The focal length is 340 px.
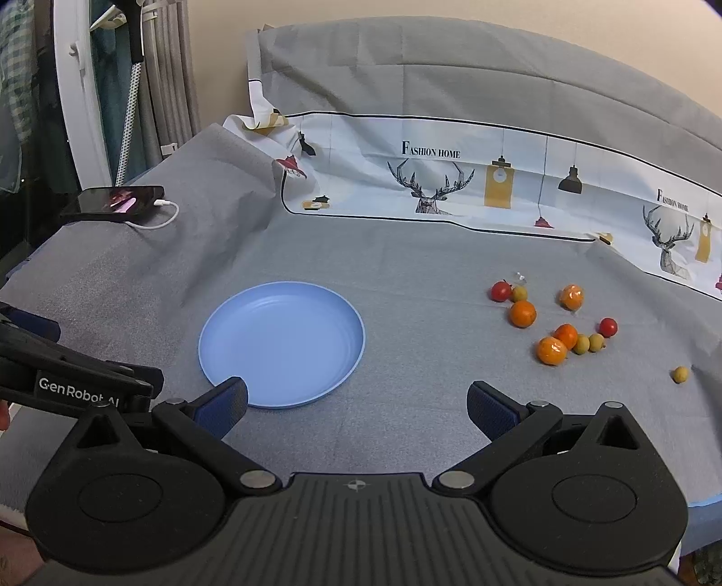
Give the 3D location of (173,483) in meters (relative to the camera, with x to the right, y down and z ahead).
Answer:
(-0.035, 0.034, 0.050)

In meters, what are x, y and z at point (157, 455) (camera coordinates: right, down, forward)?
(-0.043, 0.033, 0.057)

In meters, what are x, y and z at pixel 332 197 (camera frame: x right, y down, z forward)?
(-0.059, -0.233, 0.723)

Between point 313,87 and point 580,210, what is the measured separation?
2.159 ft

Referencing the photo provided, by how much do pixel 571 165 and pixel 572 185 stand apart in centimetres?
4.5

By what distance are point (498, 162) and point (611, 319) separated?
0.405 metres

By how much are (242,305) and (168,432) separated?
1.242ft

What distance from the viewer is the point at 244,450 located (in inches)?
11.86

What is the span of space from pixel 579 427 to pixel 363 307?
0.396 m

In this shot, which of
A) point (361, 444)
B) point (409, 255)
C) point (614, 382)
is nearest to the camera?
point (361, 444)

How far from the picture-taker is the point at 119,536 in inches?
1.30

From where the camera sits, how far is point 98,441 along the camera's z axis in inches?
2.61

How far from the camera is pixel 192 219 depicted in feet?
1.401

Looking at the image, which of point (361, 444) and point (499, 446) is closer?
point (499, 446)

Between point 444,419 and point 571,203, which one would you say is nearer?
point 444,419

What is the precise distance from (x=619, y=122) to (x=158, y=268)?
0.900m

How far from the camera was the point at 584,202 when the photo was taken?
60.7 cm

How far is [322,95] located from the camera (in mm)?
644

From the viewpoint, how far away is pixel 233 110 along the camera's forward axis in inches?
36.10

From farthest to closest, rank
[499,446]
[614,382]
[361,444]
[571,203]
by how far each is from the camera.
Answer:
1. [571,203]
2. [614,382]
3. [361,444]
4. [499,446]

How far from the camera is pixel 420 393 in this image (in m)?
0.360

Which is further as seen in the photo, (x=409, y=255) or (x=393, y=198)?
(x=393, y=198)

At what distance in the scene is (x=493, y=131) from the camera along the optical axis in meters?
0.602
